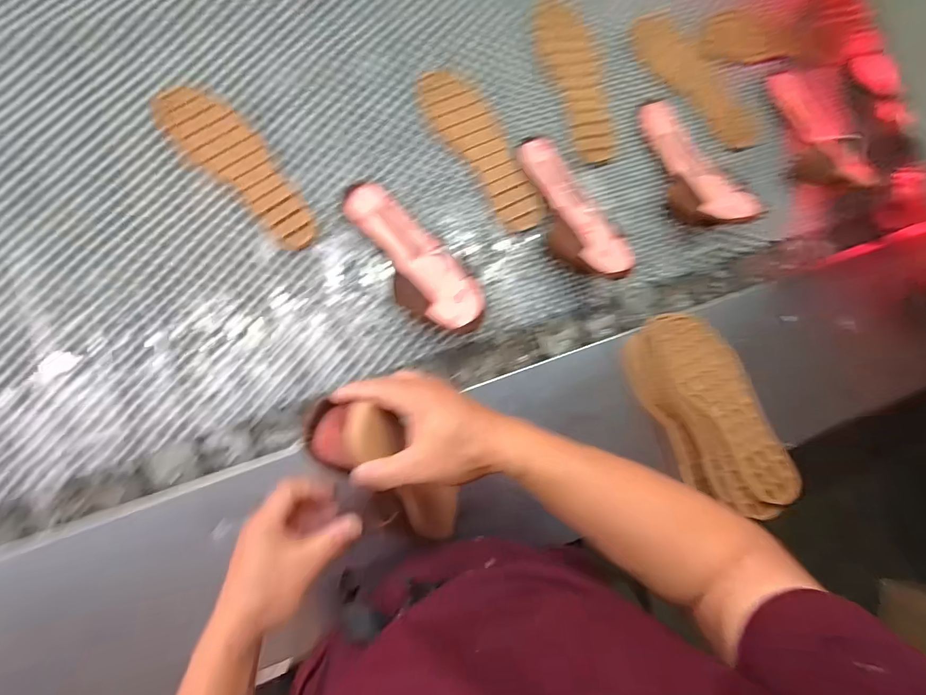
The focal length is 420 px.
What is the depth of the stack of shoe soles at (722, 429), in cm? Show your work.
Opposite edges: (655, 316), (770, 520)
Actual size ≈ 31.4 cm
Size in the image = √((770 − 655)² + (520 − 316)²) = 234 px
Distance = focal length × actual size ÷ size in the image = 420 × 31.4 ÷ 234 = 56.4 cm
